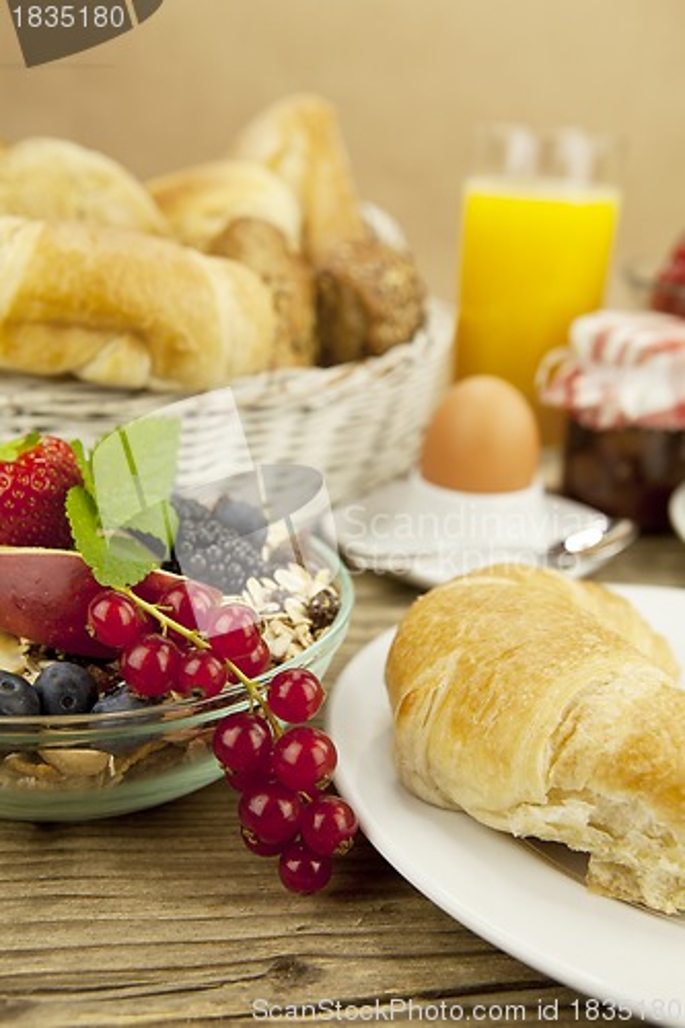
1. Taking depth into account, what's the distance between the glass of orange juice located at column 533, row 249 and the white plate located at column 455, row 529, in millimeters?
Best guess: 184 mm.
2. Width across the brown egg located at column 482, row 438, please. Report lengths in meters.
Just about 0.046 m.
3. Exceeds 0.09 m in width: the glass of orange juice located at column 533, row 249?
no
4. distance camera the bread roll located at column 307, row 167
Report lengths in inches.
It's roughly 31.3 in from the lens.
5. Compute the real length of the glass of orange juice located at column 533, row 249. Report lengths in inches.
Looks like 5.7 in.
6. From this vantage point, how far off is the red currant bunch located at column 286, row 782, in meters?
Roughly 0.478 m from the viewpoint.
